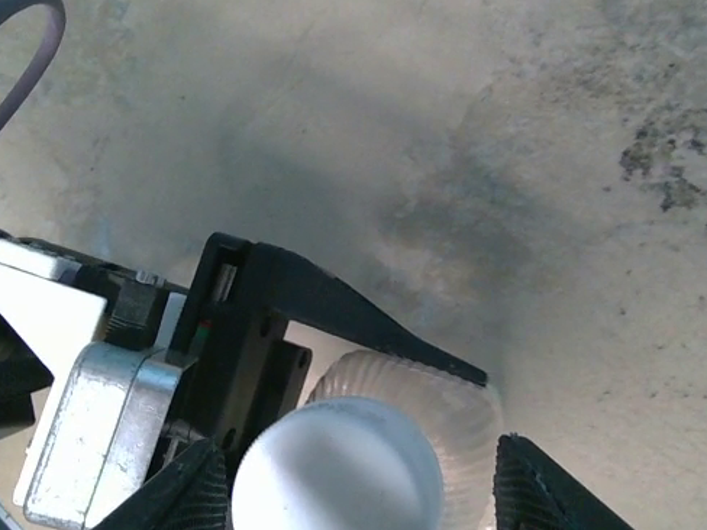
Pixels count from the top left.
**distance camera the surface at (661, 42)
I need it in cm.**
30.5 centimeters

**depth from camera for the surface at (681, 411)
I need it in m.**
0.270 meters

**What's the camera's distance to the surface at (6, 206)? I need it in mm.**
416 millimeters

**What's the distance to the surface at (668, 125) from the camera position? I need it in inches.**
11.7 inches

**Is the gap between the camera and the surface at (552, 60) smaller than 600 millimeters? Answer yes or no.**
yes

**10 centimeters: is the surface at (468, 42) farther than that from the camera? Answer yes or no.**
yes

